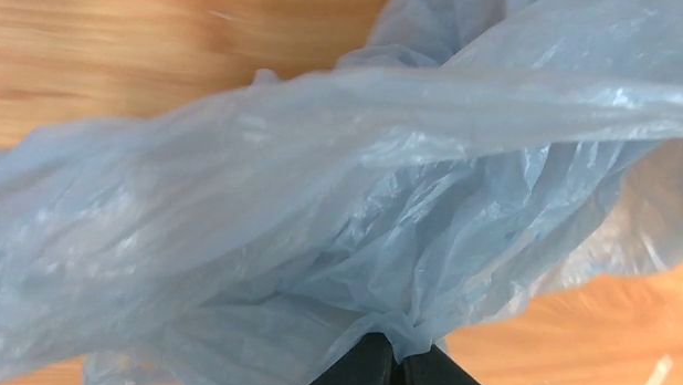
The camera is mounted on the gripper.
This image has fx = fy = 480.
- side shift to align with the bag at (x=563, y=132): Right 4.6 centimetres.
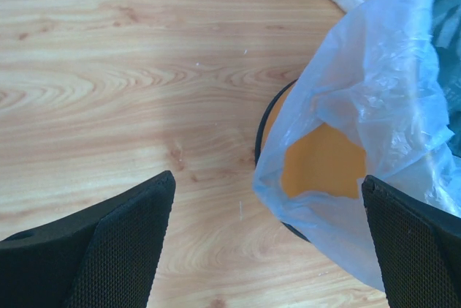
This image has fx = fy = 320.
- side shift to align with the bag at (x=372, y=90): Right 5.0 centimetres.
